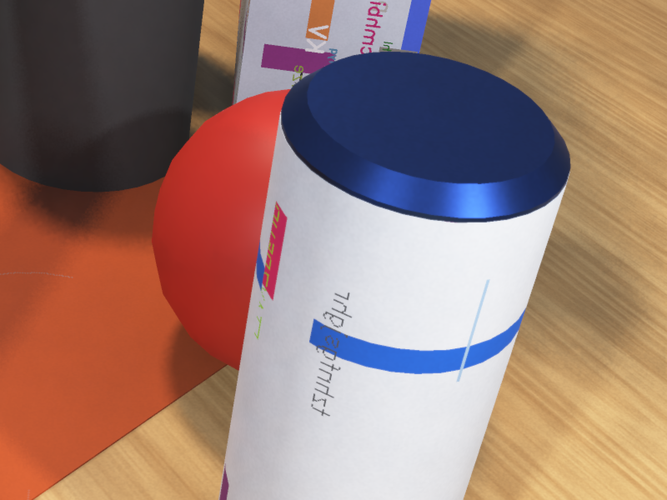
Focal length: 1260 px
> Is the surface at x=379, y=29 nearer the camera than the surface at x=599, y=12, or is it the reverse? Use a full sentence.
Between the surface at x=379, y=29 and the surface at x=599, y=12, the one that comes first in depth is the surface at x=379, y=29.
> So how far away from us is the surface at x=57, y=18 in this picture? Use a full sentence.
From the viewpoint of this photo, the surface at x=57, y=18 is 38.1 centimetres away.
> Estimate how far from the lens the surface at x=557, y=227 is. Tell me briefly.
The surface at x=557, y=227 is at a depth of 44.8 centimetres.
> How far away from the viewer does the surface at x=235, y=428 sit? Use a full sentence.
The camera is separated from the surface at x=235, y=428 by 26.2 centimetres.
> Along the viewing direction, how far away is the surface at x=289, y=258? Use a full sentence.
Looking through the camera, the surface at x=289, y=258 is about 22.4 centimetres away.
